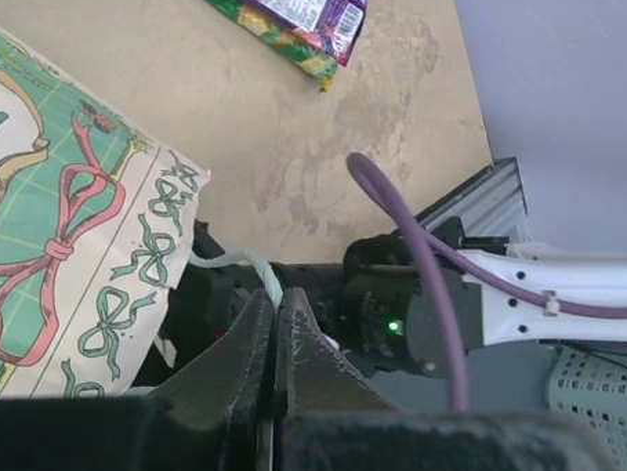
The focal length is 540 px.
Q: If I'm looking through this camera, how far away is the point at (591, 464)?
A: Maybe 3.3 cm.
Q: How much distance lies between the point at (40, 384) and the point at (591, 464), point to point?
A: About 19.3 cm apart.
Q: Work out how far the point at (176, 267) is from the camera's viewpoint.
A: It's 21.6 cm away.
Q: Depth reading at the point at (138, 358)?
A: 20.4 cm from the camera.
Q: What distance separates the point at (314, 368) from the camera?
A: The camera is 9.3 cm from the point at (314, 368).
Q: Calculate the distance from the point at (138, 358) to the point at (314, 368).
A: Roughly 13.2 cm in a straight line.
